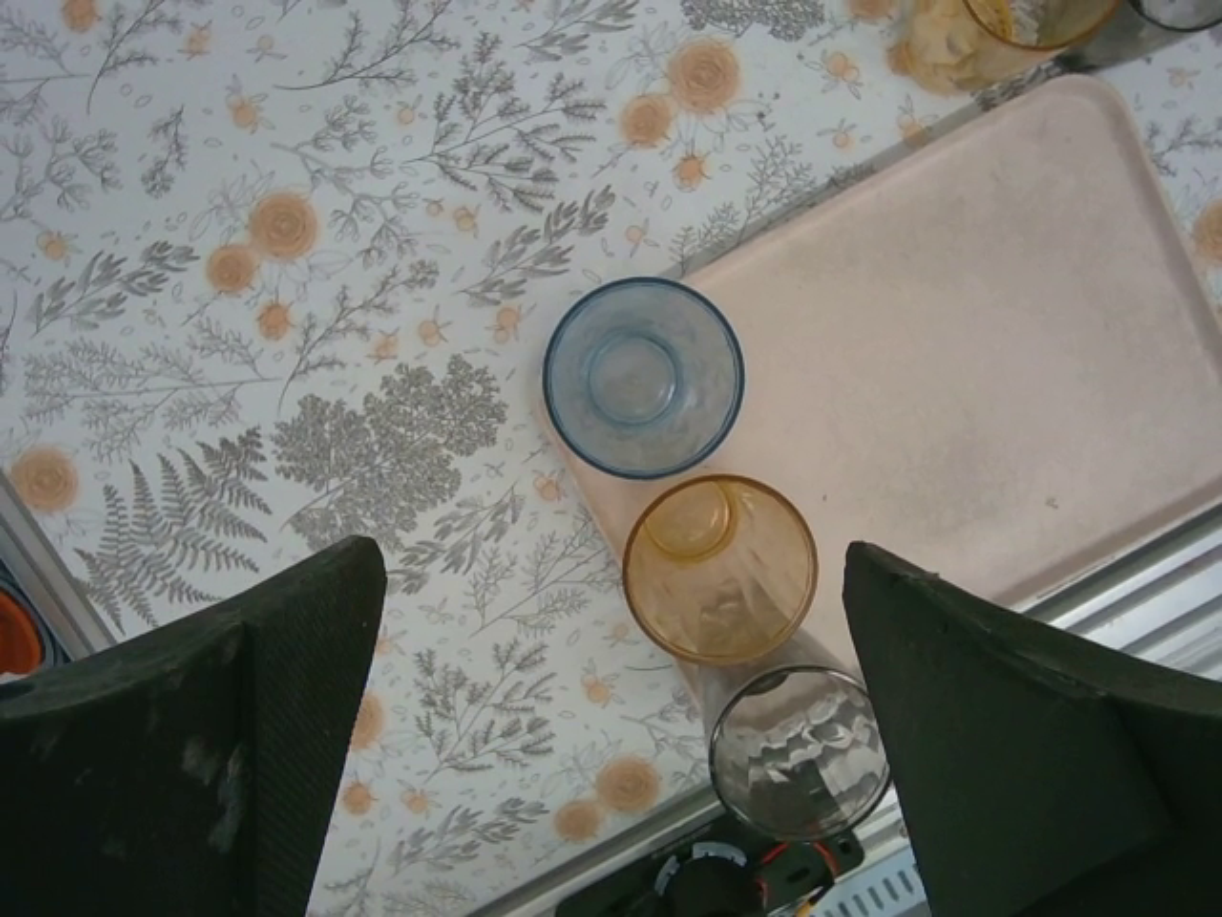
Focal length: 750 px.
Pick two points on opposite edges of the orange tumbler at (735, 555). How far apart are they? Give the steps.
Actual size ≈ 8.3 cm
Endpoints: (652, 639), (788, 503)
Apparent size = √((788 − 652)² + (639 − 503)²) = 192 px
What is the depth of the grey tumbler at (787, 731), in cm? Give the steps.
Actual size ≈ 8.7 cm
Endpoints: (761, 660), (826, 837)
Apparent size = √((826 − 761)² + (837 − 660)²) = 189 px
Distance from the camera = focal length × actual size ÷ apparent size = 750 × 8.7 ÷ 189 = 34.5 cm
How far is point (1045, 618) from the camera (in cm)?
47.0
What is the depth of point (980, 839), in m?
0.093
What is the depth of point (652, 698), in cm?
47.4
